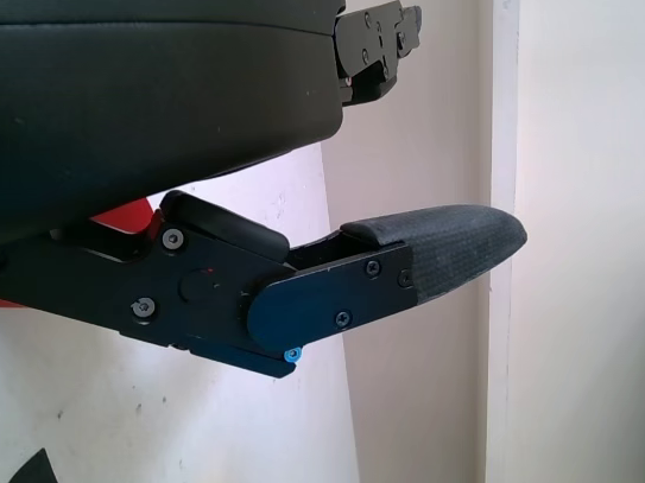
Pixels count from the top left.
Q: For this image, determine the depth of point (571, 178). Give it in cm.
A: Somewhere near 54.1 centimeters.
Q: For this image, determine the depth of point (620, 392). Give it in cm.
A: Somewhere near 64.2 centimeters.
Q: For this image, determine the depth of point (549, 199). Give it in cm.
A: Somewhere near 55.1 centimeters.
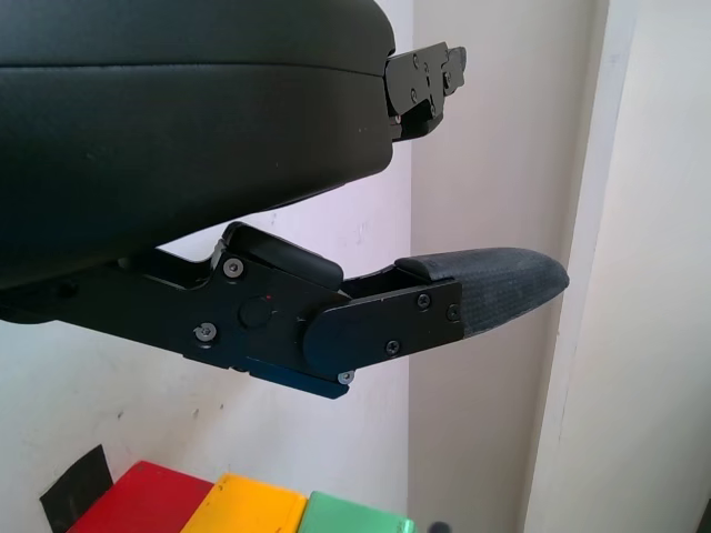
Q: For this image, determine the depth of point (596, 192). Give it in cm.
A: Somewhere near 46.1 centimeters.
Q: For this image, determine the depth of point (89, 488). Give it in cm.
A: Somewhere near 16.9 centimeters.
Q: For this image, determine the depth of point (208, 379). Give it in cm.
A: Somewhere near 23.5 centimeters.
